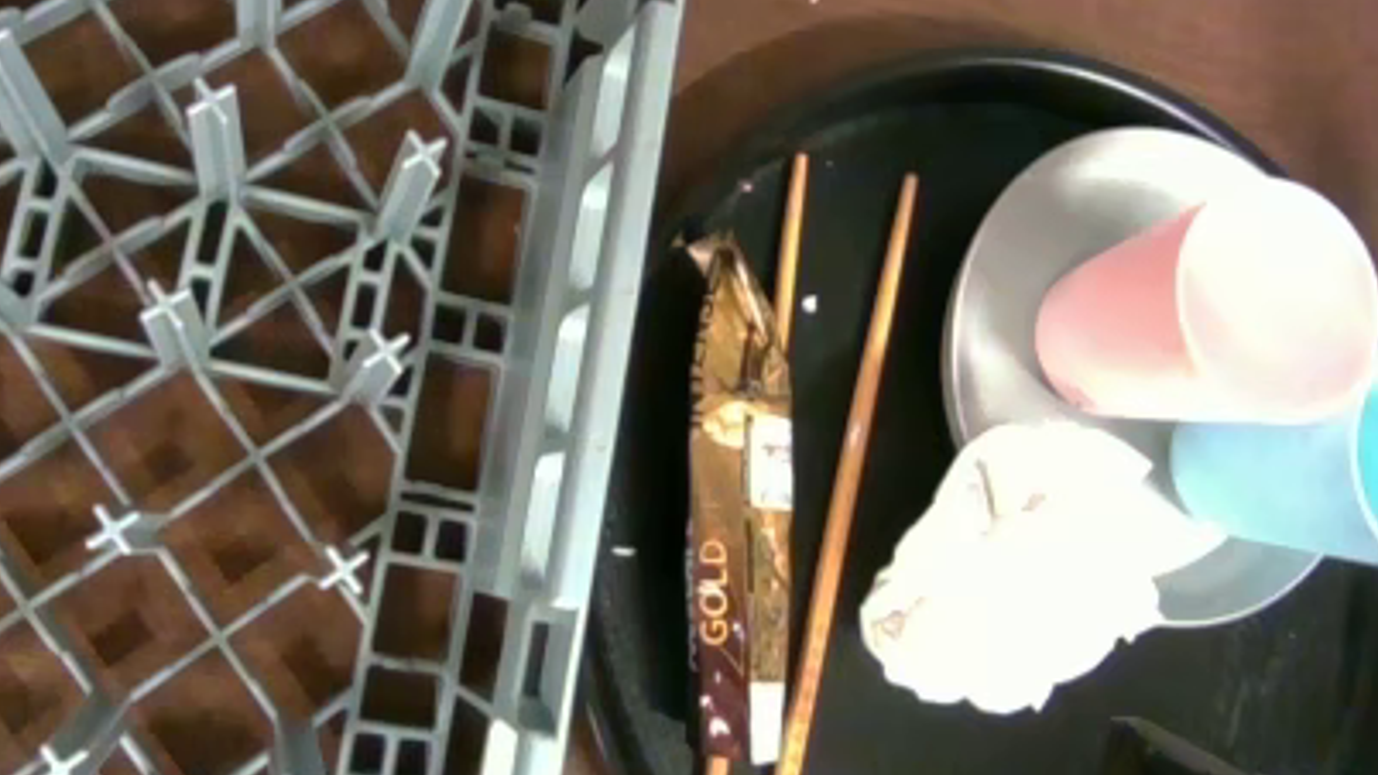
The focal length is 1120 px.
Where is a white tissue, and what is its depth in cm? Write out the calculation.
Position in the image: (1009, 594)
Edges: (947, 702), (1123, 444)
Size in pixels = √((1123 − 947)² + (702 − 444)²) = 312 px
Physical size ≈ 10.3 cm
Depth = focal length × physical size / size in pixels = 1120 × 10.3 / 312 = 37.0 cm
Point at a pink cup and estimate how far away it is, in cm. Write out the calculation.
Position in the image: (1208, 324)
Edges: (1208, 204), (1208, 420)
Size in pixels = 420 − 204 = 216 px
Physical size ≈ 6.7 cm
Depth = focal length × physical size / size in pixels = 1120 × 6.7 / 216 = 34.7 cm
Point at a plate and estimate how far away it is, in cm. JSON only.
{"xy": [1122, 180], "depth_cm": 41.9}
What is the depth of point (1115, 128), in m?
0.417
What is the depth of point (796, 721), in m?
0.373
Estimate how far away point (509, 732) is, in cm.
27.5
